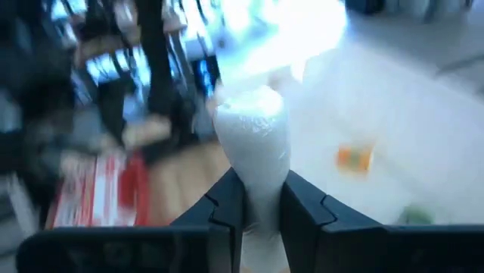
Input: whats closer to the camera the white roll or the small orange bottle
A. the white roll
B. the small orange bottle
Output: A. the white roll
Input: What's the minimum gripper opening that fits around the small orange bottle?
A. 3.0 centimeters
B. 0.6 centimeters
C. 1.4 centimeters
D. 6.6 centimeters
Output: D. 6.6 centimeters
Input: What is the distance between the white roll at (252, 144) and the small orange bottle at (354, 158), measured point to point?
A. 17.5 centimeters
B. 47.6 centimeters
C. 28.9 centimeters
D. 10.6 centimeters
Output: B. 47.6 centimeters
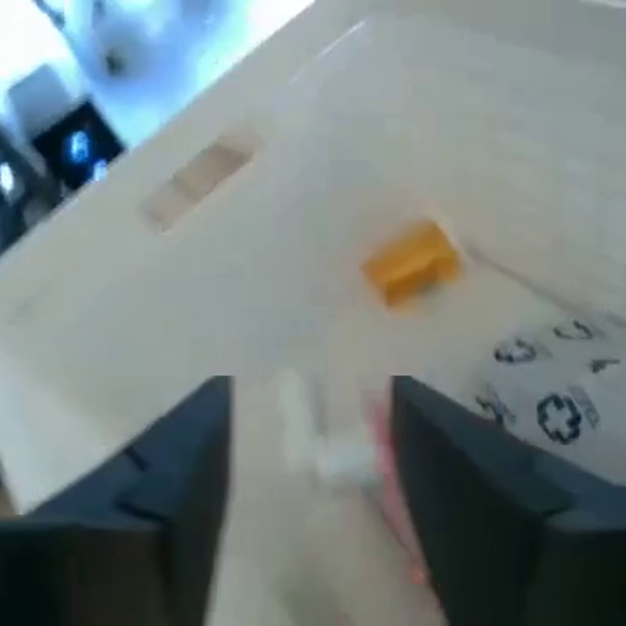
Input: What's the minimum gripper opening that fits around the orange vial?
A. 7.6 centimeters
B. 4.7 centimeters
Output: B. 4.7 centimeters
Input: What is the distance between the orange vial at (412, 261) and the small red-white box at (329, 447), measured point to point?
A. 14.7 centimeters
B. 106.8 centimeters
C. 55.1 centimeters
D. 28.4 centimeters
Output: A. 14.7 centimeters
